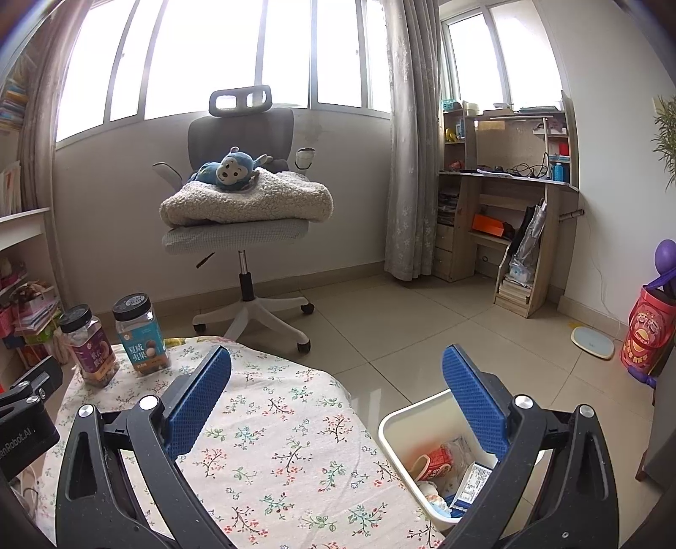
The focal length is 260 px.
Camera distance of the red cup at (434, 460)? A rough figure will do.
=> About 38 centimeters
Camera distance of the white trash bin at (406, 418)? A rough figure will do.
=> About 38 centimeters
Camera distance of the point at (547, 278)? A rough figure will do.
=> About 112 centimeters
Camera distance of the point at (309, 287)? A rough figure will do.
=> About 157 centimeters
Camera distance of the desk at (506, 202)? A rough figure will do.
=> About 136 centimeters
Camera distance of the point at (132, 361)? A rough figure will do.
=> About 40 centimeters
